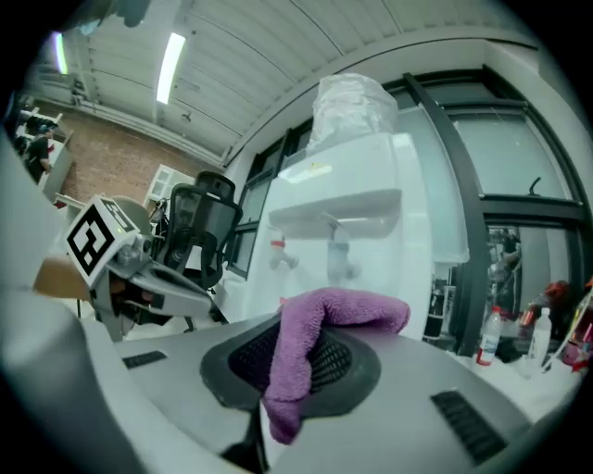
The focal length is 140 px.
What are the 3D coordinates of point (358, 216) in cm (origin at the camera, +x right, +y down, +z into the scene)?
(8.8, -3.8, 18.7)

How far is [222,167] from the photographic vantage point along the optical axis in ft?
9.118

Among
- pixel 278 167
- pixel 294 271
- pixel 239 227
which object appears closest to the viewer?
pixel 294 271

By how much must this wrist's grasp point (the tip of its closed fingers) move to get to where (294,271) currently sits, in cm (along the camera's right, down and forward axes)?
(0.3, -0.1, 13.9)

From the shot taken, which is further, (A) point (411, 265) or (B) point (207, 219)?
(B) point (207, 219)

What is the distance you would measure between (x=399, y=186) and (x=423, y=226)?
2.04 inches

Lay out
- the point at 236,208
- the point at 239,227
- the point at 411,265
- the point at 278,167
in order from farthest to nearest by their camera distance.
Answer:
1. the point at 239,227
2. the point at 278,167
3. the point at 236,208
4. the point at 411,265

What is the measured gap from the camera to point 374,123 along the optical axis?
23.3 centimetres

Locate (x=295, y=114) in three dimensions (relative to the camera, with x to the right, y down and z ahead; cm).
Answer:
(-1.4, -177.5, 153.3)

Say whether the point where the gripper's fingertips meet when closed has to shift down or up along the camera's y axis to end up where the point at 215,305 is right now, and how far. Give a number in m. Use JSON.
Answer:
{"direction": "down", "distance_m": 0.554}

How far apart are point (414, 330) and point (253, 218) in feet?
6.235

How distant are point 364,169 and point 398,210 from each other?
2.68 inches

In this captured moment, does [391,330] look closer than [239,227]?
Yes

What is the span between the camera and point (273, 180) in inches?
12.26

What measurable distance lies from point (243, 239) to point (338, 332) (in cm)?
216.8

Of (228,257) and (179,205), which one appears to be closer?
(179,205)

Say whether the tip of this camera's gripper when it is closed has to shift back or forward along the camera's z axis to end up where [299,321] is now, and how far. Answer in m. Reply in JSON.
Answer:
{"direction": "back", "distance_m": 0.036}

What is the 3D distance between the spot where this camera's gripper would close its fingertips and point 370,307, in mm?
64

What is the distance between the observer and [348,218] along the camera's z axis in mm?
198

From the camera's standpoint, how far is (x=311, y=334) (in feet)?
0.225

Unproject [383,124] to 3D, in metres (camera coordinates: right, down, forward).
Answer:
(0.203, -0.277, 0.238)

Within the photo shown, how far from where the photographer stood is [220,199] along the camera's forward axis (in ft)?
2.816

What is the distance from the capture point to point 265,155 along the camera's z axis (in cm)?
234.5

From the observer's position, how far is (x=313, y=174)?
0.718 ft

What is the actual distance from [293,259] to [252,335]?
18.2cm

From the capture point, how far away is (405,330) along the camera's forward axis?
0.097 metres

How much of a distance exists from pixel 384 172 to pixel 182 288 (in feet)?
0.928
